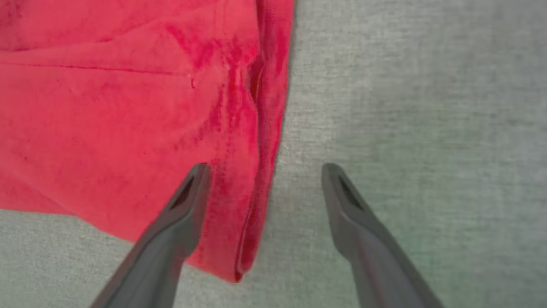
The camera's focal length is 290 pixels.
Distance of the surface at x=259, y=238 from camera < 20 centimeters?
Yes
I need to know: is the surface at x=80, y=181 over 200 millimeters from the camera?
No
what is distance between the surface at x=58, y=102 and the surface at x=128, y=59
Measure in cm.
4.9 centimeters
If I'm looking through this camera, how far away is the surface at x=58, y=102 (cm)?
13.8 centimeters
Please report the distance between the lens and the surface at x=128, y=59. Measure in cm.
12.4 centimeters
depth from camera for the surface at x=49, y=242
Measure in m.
0.150 meters
